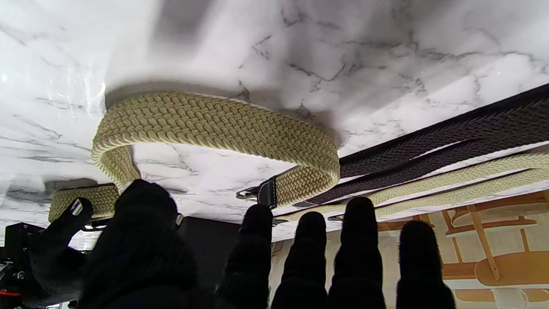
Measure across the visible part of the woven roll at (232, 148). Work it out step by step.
Real span ≈ 14.9 cm
Endpoints: (96, 134), (338, 160)
Span in pixels = √((338 − 96)² + (160 − 134)²) = 243 px
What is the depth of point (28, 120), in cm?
16.5
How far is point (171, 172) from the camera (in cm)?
25.6
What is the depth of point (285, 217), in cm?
44.9
